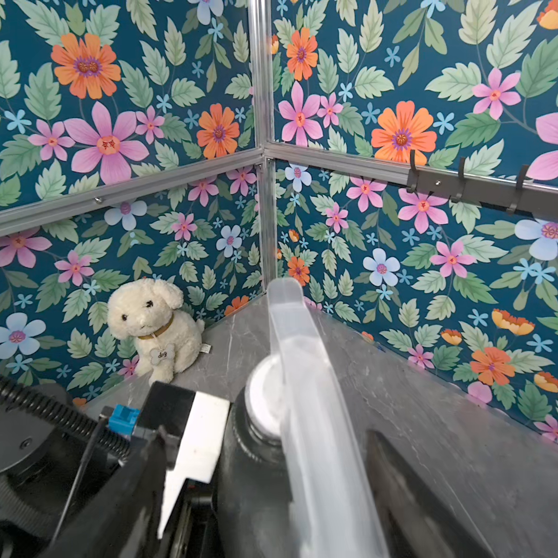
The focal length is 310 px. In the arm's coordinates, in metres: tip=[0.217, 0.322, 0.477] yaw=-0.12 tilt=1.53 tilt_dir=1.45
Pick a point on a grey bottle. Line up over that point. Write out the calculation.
Grey bottle: pixel (246, 475)
Where the gripper would land: below the image
Offset right in the image ≈ -0.008 m
Offset up in the image ≈ 0.023 m
Image right, in the arm's axes = (cos(yaw), sin(yaw)) = (cos(-0.12), sin(-0.12)) = (0.993, -0.120)
Image up, in the arm's axes = (-sin(yaw), cos(yaw)) = (0.120, 0.993)
Move = offset right × image right + offset up × image up = -0.008 × (0.993, -0.120) + 0.023 × (0.120, 0.993) = (-0.005, 0.024) m
Target = tip + move = (0.217, 0.322) + (-0.005, 0.024) = (0.212, 0.346) m
Distance to move = √((-0.005)² + 0.024²) = 0.025 m
Lined up before moving (within 0.02 m)? 0.025 ≥ 0.02, so no
